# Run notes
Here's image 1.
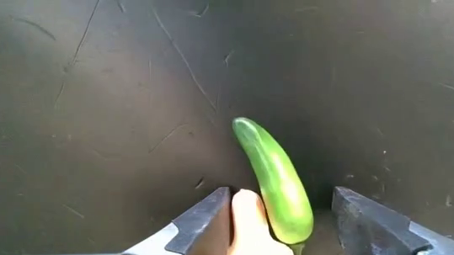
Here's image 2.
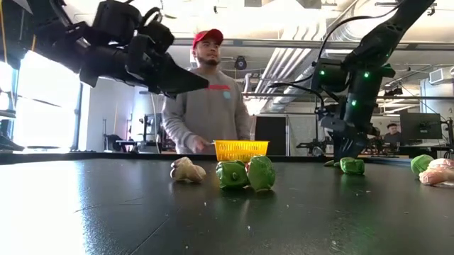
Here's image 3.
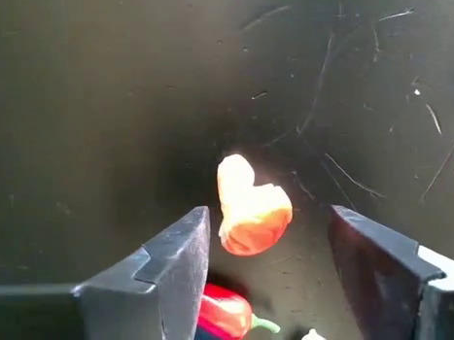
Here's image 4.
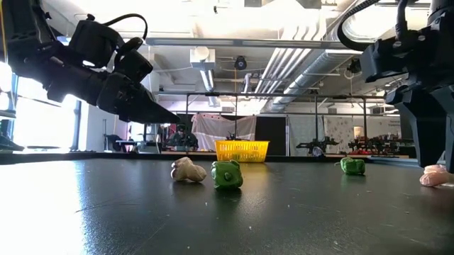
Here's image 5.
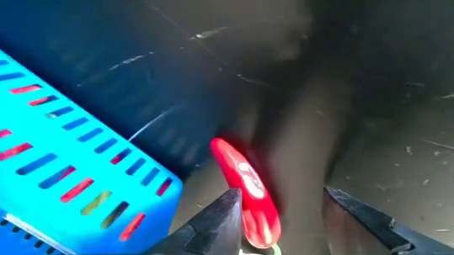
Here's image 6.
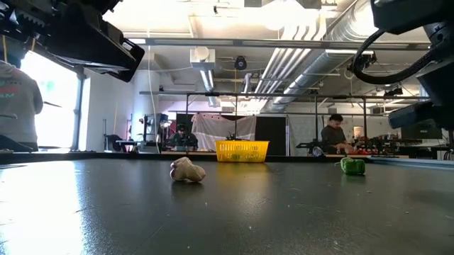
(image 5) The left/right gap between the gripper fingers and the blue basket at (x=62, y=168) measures 3 inches left.
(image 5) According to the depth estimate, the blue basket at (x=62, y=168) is 4 inches from the camera.
